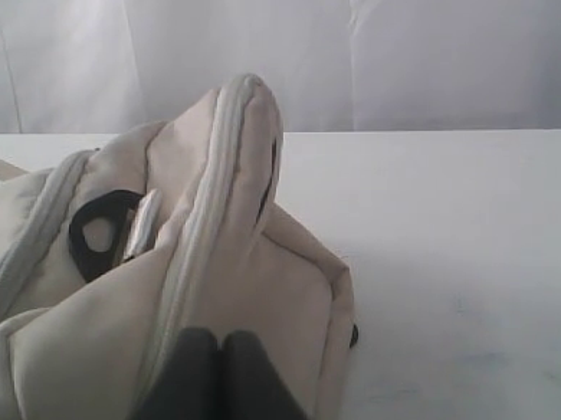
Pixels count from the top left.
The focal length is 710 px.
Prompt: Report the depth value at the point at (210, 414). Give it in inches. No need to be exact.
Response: Approximately 4 in.

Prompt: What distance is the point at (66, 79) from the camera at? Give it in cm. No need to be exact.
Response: It's 79 cm away.

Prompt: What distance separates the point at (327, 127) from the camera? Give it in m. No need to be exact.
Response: The point at (327, 127) sits about 0.77 m away.

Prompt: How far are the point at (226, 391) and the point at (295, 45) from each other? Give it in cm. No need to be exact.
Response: I'd say 67 cm.

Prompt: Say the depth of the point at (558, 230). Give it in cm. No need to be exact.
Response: Close to 53 cm.

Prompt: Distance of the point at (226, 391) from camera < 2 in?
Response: No.

